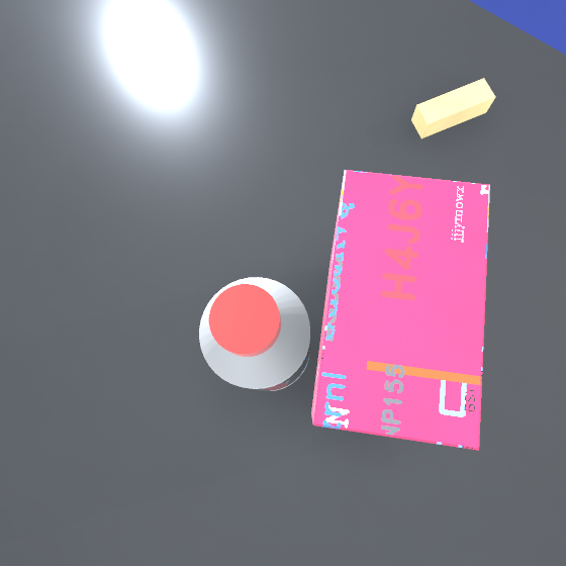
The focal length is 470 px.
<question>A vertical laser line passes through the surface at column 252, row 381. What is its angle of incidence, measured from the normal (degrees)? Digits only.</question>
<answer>59</answer>
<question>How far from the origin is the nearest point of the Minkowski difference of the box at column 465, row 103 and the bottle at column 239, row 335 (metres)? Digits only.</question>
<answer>0.165</answer>
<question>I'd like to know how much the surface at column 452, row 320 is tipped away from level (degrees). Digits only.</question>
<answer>0</answer>
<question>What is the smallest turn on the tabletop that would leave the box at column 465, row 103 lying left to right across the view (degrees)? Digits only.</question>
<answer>22</answer>
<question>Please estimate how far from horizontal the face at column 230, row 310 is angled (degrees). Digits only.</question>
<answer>0</answer>
